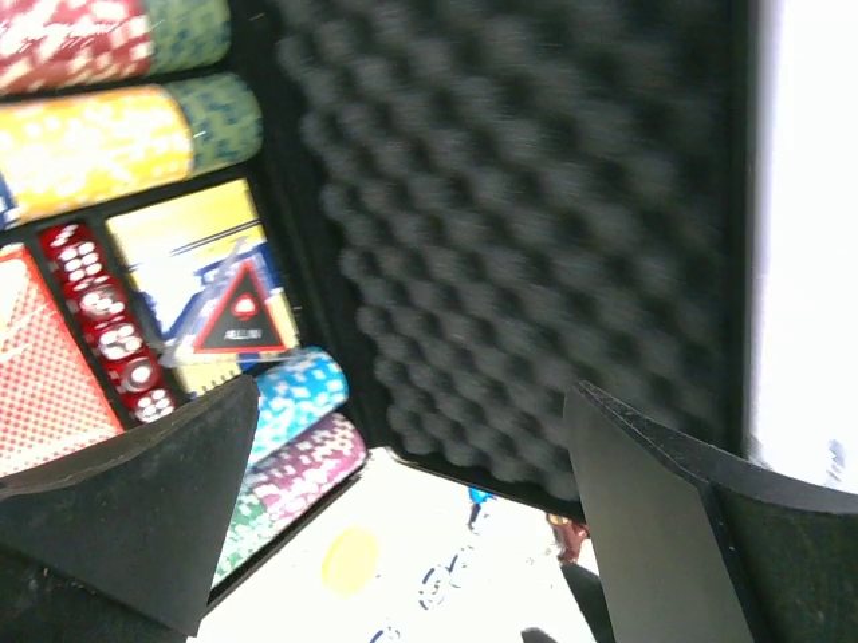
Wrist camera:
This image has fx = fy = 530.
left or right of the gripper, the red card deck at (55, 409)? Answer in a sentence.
It's left for the red card deck at (55, 409).
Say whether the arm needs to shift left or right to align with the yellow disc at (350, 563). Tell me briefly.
Easy: left.
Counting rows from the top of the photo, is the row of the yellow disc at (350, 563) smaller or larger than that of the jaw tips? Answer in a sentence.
The row number is larger for the yellow disc at (350, 563).
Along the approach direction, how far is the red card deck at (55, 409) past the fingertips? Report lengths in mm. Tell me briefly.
Something like 28 mm.
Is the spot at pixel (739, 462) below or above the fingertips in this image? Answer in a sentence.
In the image, the spot at pixel (739, 462) is below the fingertips.
